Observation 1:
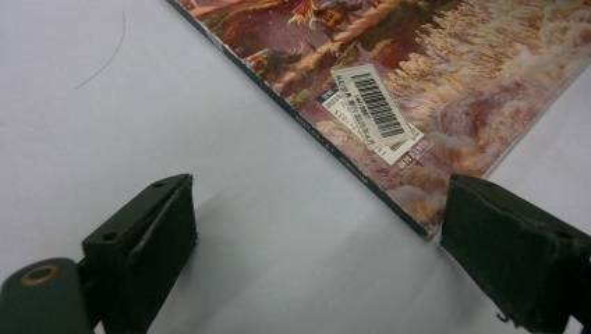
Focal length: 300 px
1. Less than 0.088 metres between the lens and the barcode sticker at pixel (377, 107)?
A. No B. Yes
A
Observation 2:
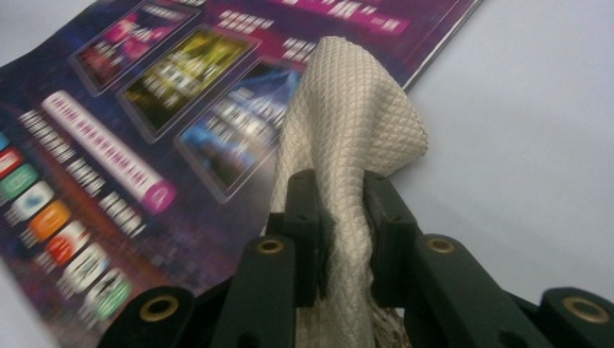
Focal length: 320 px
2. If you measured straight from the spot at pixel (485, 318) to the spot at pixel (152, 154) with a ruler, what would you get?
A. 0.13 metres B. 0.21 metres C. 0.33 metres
A
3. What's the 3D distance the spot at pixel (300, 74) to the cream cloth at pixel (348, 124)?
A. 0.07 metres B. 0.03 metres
A
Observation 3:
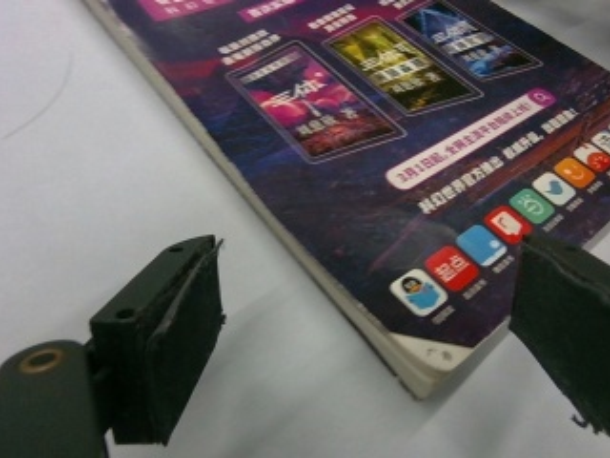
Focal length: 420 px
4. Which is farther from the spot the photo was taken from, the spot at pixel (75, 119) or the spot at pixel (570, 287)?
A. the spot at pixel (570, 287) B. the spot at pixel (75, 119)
B
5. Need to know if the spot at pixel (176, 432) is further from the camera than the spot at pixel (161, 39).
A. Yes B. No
B
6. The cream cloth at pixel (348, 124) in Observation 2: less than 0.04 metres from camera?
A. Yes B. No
B
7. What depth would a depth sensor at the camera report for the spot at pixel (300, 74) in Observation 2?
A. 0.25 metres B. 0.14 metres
B
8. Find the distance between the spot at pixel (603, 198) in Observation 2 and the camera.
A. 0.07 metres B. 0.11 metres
B
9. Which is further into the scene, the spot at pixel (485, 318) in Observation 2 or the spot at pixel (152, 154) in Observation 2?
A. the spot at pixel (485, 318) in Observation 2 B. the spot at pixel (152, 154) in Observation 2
B
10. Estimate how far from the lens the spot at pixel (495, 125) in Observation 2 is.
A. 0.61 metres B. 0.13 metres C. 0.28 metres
B
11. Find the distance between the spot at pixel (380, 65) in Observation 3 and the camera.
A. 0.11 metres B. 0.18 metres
B
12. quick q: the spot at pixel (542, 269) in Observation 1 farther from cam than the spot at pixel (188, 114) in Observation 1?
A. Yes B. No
B
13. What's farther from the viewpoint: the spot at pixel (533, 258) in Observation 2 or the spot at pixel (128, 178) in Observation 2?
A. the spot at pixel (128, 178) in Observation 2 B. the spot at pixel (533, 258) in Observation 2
A
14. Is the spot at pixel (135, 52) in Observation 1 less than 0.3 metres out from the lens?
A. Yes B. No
A
